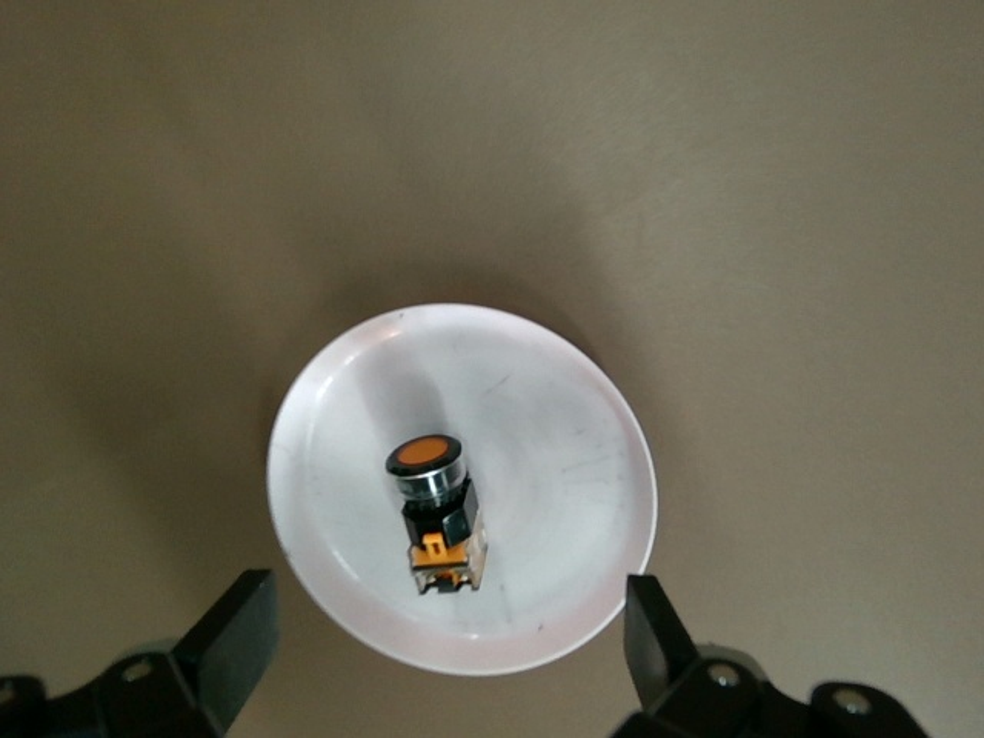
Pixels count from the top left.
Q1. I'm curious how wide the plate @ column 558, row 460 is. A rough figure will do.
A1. I'd estimate 19 cm.

